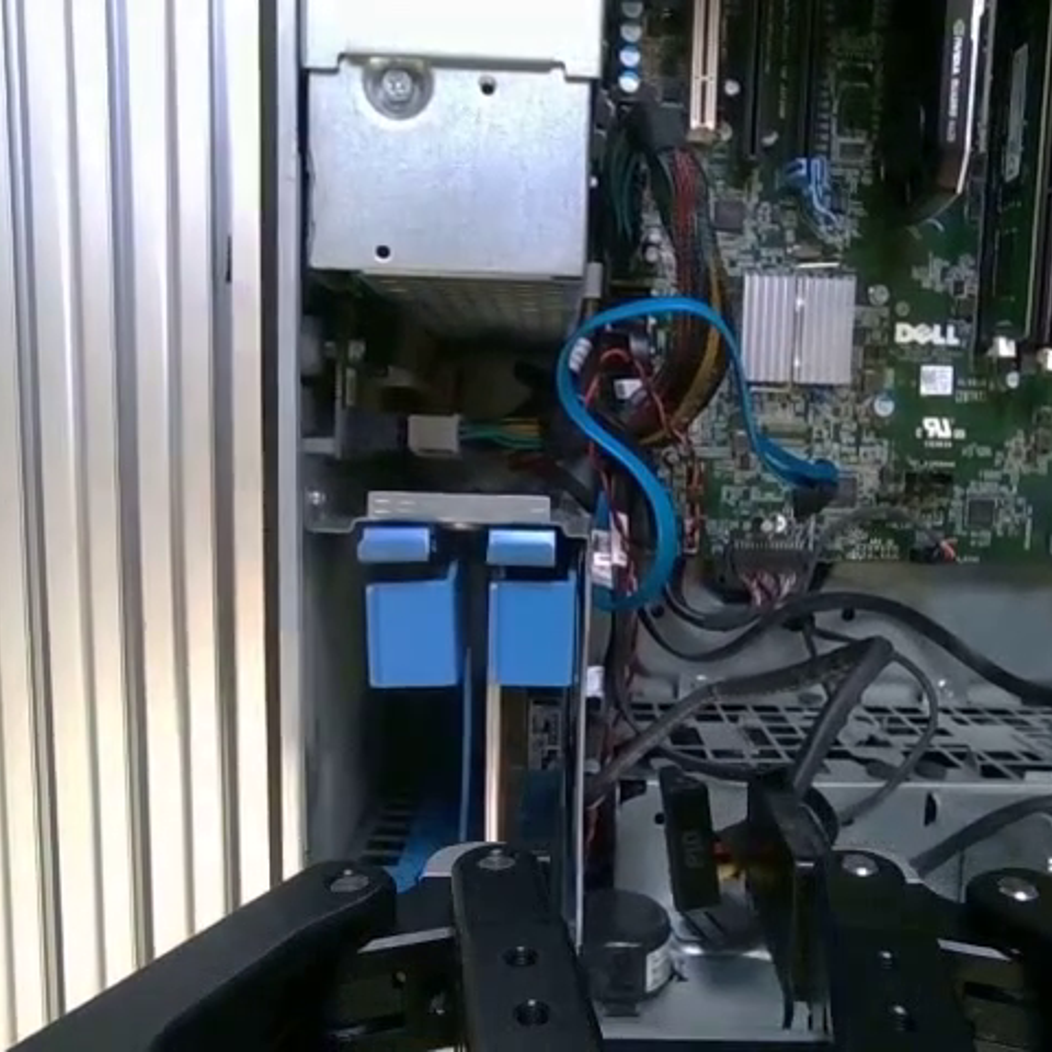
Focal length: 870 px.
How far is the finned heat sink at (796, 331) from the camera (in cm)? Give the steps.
Actual span ≈ 4.3 cm
Endpoints: (796, 272), (796, 384)
Apparent span = 384 - 272 = 112 px
Distance from the camera = focal length × actual span / apparent span = 870 × 4.3 / 112 = 33.4 cm
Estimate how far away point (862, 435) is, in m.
0.350
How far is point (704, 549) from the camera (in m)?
0.352
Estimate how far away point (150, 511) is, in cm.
35.5
